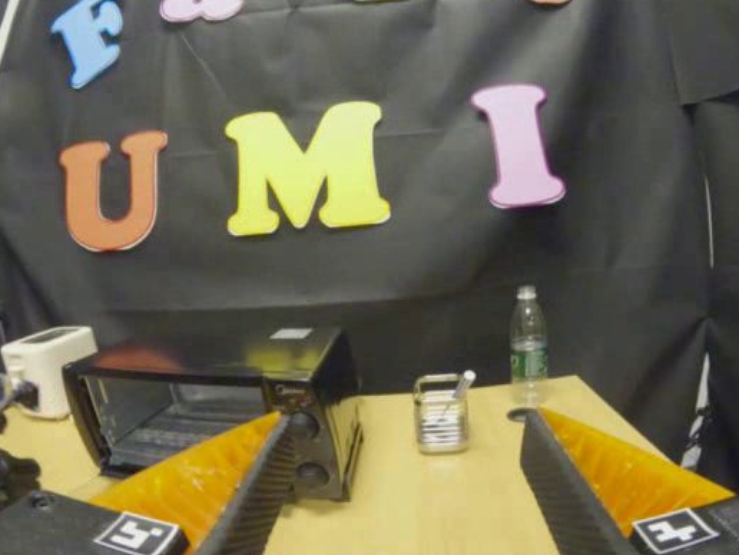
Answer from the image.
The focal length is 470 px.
I need to know: is the oven at <219, 403> over 1 metre from the camera? Write 1 for yes and 0 for no. 0
Is it more than 1.2 metres from the camera to the point at <82, 446>? Write 1 for yes and 0 for no. 0
Is the camera closer to the point at <69, 473> than to the point at <702, 299>? Write 1 for yes and 0 for no. 1
